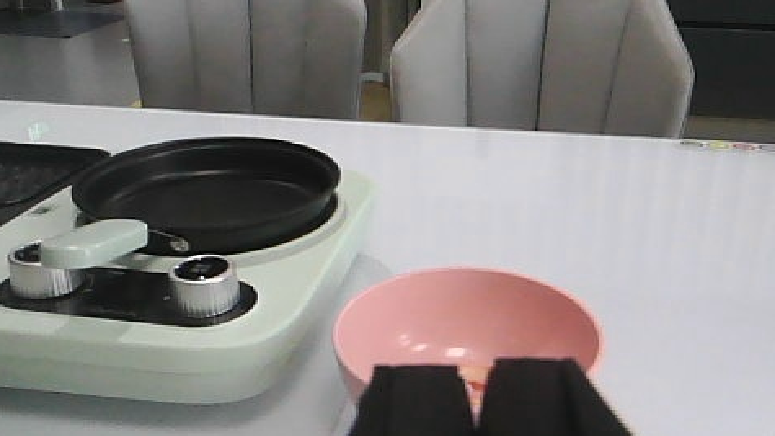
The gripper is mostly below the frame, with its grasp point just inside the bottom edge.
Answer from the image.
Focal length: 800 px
(1) Is the gap between the fingertips and the pink bowl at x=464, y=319 smaller than 0.7 m? Answer yes or no.
Solution: yes
